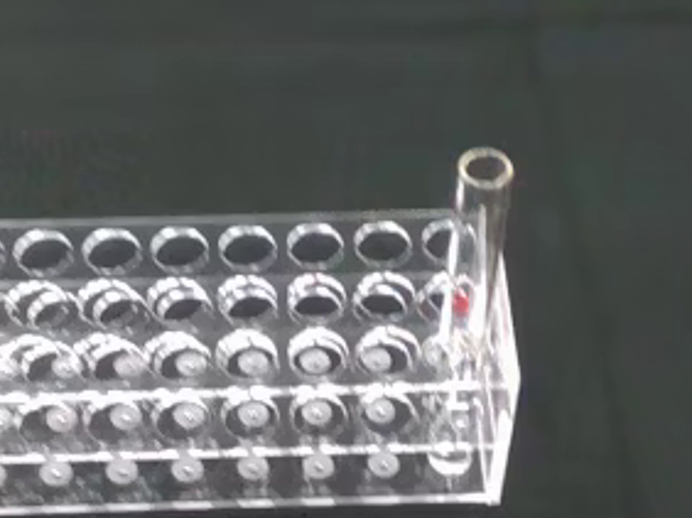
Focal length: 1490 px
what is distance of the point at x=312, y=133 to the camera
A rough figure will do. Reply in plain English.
The z-distance from the camera to the point at x=312, y=133 is 67cm.
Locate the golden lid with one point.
I can't tell, because I don't see any golden lid.
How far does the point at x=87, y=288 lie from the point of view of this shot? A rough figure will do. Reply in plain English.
The distance between the lens and the point at x=87, y=288 is 53cm.
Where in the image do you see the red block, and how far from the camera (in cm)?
There isn't a red block in this view.
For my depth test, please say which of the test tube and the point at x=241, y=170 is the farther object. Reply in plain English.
Comparing the point at x=241, y=170 and the test tube, the more distant object is the point at x=241, y=170.
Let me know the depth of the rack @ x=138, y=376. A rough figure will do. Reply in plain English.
Judging by eye, the rack @ x=138, y=376 is 52cm from the camera.
